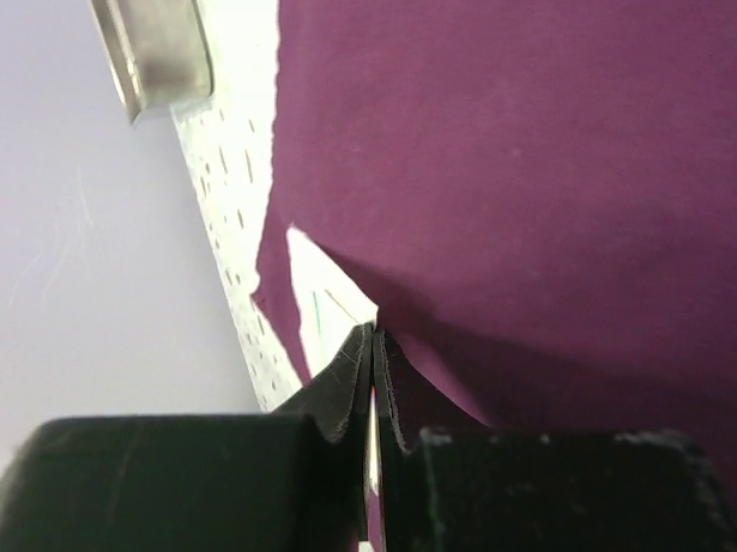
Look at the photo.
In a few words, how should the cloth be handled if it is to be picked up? Pinch an edge and lift gently.
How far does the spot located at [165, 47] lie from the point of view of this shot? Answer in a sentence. In this image, the depth of the spot located at [165, 47] is roughly 273 mm.
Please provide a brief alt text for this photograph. Dark gripper fingers above a purple cloth
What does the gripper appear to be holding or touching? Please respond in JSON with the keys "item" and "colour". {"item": "thin, flat, sheet-like item", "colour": "white"}
